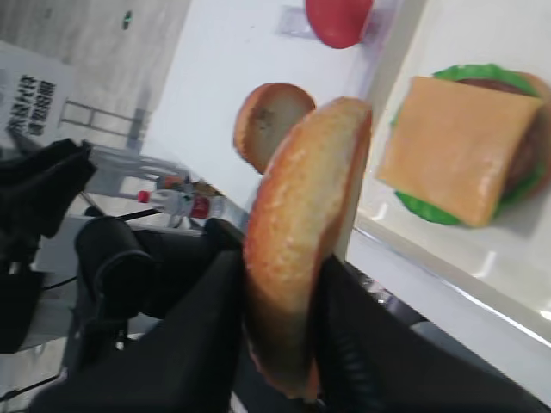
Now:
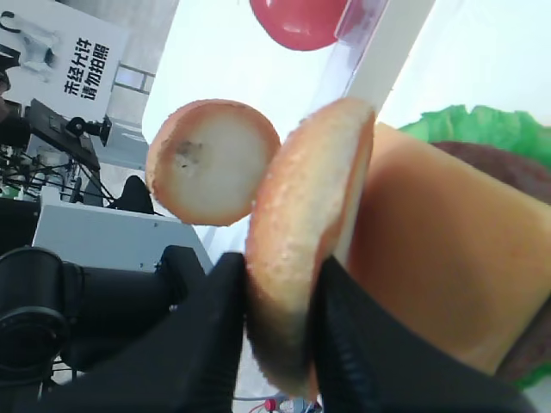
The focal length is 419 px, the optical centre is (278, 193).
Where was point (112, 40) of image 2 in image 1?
[59, 77]
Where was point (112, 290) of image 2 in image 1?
[178, 246]
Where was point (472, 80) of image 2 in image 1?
[456, 56]
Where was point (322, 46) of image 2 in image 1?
[349, 45]
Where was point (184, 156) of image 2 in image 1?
[262, 120]
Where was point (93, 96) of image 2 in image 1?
[39, 133]
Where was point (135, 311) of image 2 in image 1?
[197, 263]
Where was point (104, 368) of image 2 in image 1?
on the gripper
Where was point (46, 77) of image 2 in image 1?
out of view
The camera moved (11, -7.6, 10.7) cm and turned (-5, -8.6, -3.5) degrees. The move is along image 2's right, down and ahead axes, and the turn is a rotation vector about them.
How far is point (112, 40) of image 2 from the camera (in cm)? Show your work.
Match in image 1: (59, 77)
Lens distortion: small
Without the rotation = (59, 77) rotated by (5, 8.6, 3.5) degrees = (137, 34)
Shift in x = 137 - 112 = 25 px
Pixels from centre = 137 - 278 = -141 px
Depth = (focal length * move right - pixels from centre * move ahead) / shift = (419 * 11 - (-141) * 10.7) / 25 = (4609 - (-1508.7)) / 25 = 6117.7 / 25 = 244.7 cm
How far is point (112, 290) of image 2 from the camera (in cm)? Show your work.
Match in image 1: (178, 246)
Lens distortion: small
Without the rotation = (178, 246) rotated by (5, 8.6, 3.5) degrees = (241, 204)
Shift in x = 241 - 112 = 129 px
Pixels from centre = 241 - 278 = -37 px
Depth = (focal length * move right - pixels from centre * move ahead) / shift = (419 * 11 - (-37) * 10.7) / 129 = (4609 - (-395.9)) / 129 = 5004.9 / 129 = 38.8 cm
